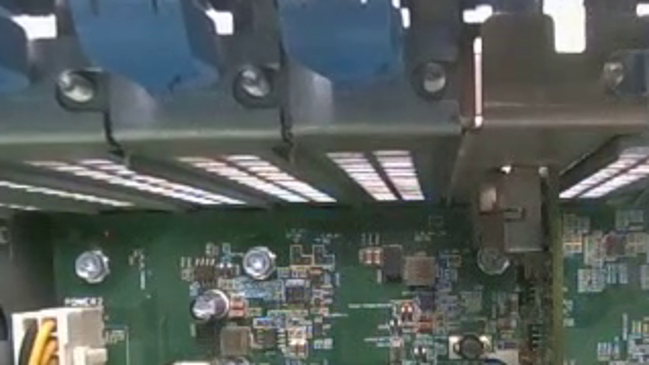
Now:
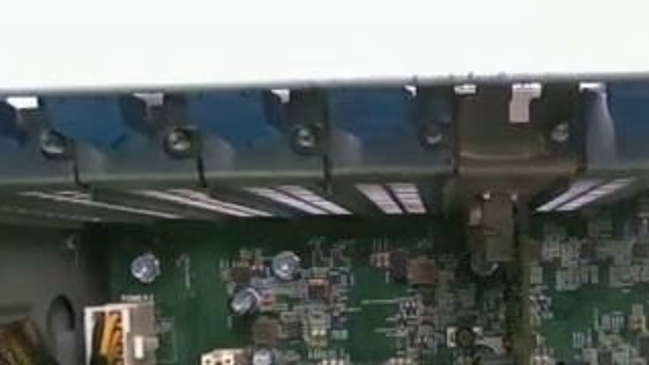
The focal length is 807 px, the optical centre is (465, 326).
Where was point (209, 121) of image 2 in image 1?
[112, 55]
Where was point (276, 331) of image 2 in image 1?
[248, 340]
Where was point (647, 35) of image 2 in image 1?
out of view
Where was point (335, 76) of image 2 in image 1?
out of view
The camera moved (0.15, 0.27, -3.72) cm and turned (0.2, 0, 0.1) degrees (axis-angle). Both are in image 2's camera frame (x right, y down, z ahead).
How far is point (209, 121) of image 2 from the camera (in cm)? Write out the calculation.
In image 1: (112, 55)
Lens distortion: small
Corrected for the turn = (112, 55) rotated by (-0.2, 0, -0.1) degrees = (112, 59)
Shift in x = 112 - 209 = -97 px
Pixels from centre = 112 - 465 = -353 px
Depth = (focal length * move right - pixels from centre * move ahead) / shift = (807 * 0.15 - (-353) * (-3.72)) / (-97) = (121.05 - 1313.16) / (-97) = -1192.11 / (-97) = 12.3 cm
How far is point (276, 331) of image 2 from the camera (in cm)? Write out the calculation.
In image 1: (248, 340)
Lens distortion: small
Corrected for the turn = (248, 340) rotated by (-0.2, 0, -0.1) degrees = (248, 343)
Shift in x = 248 - 276 = -28 px
Pixels from centre = 248 - 465 = -217 px
Depth = (focal length * move right - pixels from centre * move ahead) / shift = (807 * 0.15 - (-217) * (-3.72)) / (-28) = (121.05 - 807.24) / (-28) = -686.19 / (-28) = 24.5 cm
